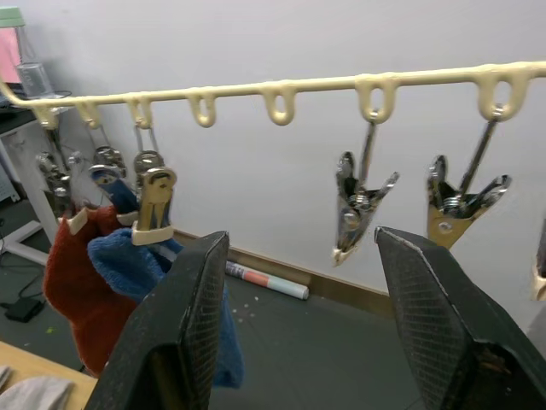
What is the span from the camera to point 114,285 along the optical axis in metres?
0.201

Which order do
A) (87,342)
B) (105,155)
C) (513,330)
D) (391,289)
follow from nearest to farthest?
(513,330)
(391,289)
(105,155)
(87,342)

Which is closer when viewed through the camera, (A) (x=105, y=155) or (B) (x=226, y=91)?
(B) (x=226, y=91)

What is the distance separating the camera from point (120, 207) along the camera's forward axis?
208mm

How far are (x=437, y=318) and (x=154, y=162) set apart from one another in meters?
0.150

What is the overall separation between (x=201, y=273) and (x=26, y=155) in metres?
1.170

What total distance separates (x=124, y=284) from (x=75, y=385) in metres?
0.167

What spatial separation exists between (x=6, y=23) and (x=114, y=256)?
3.736 ft

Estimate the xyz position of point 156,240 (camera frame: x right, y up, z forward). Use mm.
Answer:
(-68, -22, 191)

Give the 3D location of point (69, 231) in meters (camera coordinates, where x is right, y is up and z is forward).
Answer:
(-0.131, -0.019, 0.209)

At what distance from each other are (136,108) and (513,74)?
0.510 feet

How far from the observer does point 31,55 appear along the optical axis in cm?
102.8

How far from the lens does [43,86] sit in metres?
1.008

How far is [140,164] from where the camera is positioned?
172mm

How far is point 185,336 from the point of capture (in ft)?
0.200

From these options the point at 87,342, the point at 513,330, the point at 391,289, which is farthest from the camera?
the point at 87,342

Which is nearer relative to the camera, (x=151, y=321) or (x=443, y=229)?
(x=151, y=321)

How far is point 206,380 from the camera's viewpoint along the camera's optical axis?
71mm

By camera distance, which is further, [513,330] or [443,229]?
[443,229]

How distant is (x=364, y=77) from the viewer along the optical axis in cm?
12.0

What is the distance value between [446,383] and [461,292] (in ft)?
0.060

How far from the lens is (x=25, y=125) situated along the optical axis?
0.886 meters

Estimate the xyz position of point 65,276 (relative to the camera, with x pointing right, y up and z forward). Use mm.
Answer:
(-137, -48, 214)
